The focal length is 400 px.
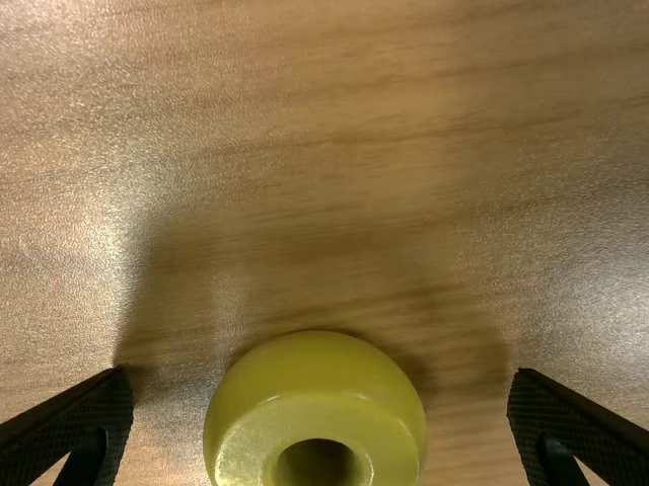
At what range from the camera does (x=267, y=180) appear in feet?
0.270

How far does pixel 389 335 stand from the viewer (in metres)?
0.096

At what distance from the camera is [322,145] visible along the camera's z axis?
8.0 centimetres

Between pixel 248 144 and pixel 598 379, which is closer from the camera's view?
pixel 248 144

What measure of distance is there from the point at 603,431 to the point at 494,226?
0.139ft

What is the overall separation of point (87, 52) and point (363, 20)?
5.2 centimetres

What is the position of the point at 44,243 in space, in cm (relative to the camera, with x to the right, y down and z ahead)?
(-6.1, 0.0, 8.6)

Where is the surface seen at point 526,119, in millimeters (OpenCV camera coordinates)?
(42, -25, 79)

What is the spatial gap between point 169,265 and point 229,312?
0.017 meters

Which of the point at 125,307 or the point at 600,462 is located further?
the point at 125,307

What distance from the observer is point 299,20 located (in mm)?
72

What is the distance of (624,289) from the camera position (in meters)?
0.093

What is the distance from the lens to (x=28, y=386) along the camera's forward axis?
3.91 inches

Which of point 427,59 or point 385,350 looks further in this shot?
point 385,350

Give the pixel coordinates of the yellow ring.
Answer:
(316, 390)

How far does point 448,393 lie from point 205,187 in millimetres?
79

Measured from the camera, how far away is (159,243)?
87mm

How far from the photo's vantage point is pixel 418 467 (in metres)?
0.081
